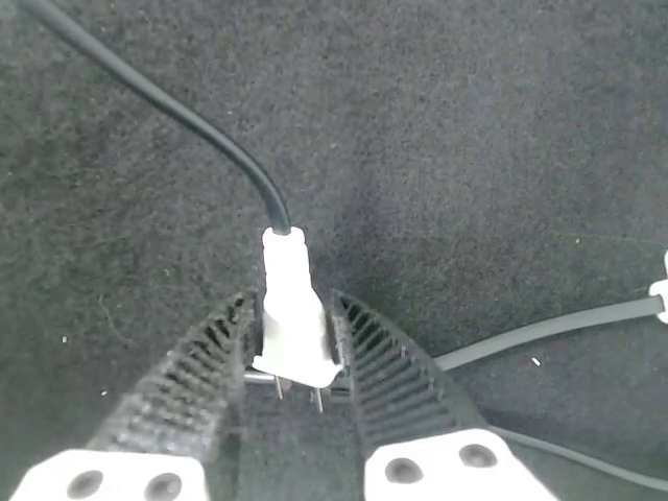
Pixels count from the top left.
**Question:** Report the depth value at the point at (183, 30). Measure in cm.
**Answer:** I'd say 14.3 cm.

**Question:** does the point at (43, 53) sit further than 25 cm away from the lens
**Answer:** Nope

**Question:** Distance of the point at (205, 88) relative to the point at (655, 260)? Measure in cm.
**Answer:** Straight line: 14.1 cm.

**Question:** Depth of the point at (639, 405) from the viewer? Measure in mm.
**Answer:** Roughly 138 mm.

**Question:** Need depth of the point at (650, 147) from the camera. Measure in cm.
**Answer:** Depth: 13.6 cm.

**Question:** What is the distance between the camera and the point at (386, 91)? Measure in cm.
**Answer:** Maybe 14.0 cm.

